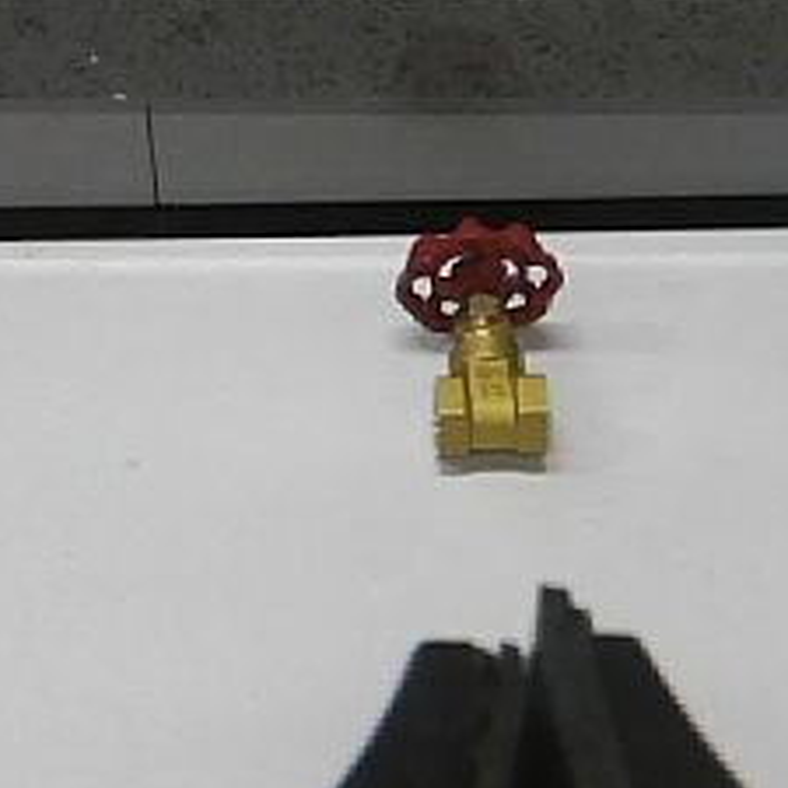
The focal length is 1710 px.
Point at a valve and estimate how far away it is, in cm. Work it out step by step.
Pixel: (485, 278)
Edge pixels: (479, 222), (479, 453)
Apparent size = 453 - 222 = 231 px
True size: about 7.1 cm
Depth = focal length * true size / apparent size = 1710 * 7.1 / 231 = 52.6 cm
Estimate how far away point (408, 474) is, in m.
0.51
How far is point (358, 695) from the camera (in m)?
0.44
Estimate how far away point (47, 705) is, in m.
0.44
